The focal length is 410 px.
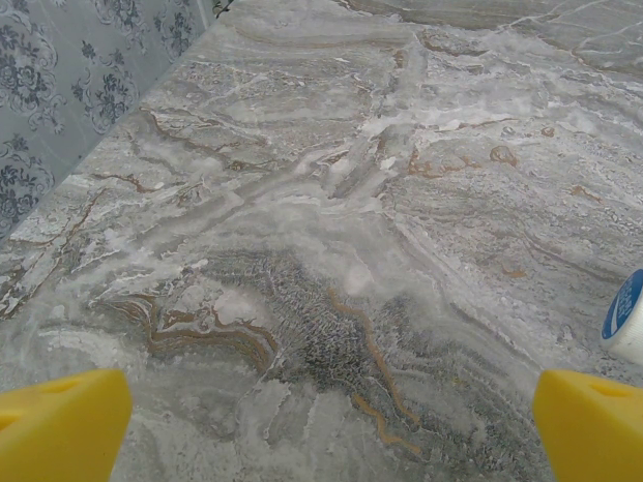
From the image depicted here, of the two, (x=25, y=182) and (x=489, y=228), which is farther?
(x=25, y=182)

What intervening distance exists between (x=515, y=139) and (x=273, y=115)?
0.142m

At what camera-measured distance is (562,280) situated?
166 millimetres

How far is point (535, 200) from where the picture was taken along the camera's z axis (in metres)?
0.194

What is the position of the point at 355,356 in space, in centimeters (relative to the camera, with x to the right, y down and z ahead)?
(1.3, 4.4, 15.4)

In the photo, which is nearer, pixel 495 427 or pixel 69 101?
pixel 495 427

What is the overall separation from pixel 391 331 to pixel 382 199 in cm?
7.1

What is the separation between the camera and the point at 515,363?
0.483 feet

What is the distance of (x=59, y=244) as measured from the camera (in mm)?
202

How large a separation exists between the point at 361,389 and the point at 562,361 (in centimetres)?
7.4

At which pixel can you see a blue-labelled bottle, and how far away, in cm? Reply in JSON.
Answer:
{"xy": [629, 313], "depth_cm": 11.4}

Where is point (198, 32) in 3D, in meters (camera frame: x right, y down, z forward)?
(-0.131, -0.222, 0.430)

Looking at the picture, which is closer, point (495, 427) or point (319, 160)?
point (495, 427)

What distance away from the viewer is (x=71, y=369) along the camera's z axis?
161 mm

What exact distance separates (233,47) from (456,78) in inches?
6.70

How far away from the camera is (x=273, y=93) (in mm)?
269

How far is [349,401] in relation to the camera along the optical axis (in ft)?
0.473

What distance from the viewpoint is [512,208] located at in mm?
192
